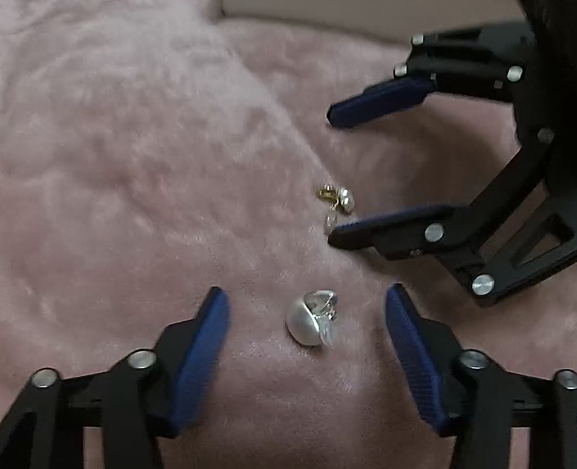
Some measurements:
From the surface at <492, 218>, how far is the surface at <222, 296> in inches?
3.9 inches

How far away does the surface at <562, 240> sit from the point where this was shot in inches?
3.6 inches

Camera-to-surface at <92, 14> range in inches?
8.9 inches

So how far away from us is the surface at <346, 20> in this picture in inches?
9.8 inches

